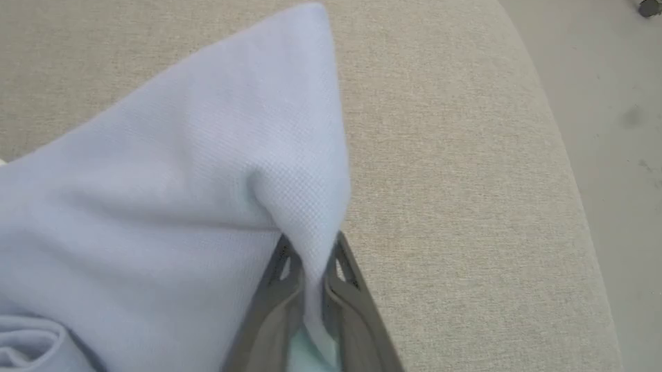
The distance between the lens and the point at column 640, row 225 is 79.6cm.
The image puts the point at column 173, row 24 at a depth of 26.1cm.
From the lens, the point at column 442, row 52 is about 31.8cm away.
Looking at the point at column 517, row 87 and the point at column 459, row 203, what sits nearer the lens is the point at column 459, row 203.
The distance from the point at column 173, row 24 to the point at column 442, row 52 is 22.8cm.
